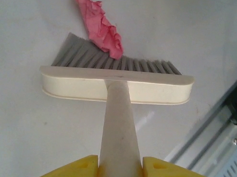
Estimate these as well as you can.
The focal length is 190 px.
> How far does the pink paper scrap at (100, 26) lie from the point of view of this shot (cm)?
23.4 centimeters.
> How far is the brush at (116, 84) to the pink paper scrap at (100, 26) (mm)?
103 millimeters.
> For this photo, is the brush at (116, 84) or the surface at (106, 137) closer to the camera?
The surface at (106, 137).
